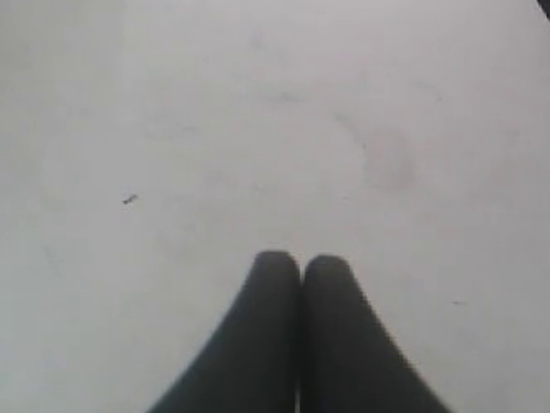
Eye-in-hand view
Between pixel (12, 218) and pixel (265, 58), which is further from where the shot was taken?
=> Pixel (265, 58)
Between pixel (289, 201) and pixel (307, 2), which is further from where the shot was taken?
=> Pixel (307, 2)
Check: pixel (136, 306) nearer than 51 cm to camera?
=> Yes
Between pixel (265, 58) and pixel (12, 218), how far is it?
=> 17 cm
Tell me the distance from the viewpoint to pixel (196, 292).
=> 32 cm
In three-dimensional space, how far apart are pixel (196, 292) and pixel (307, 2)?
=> 24 cm
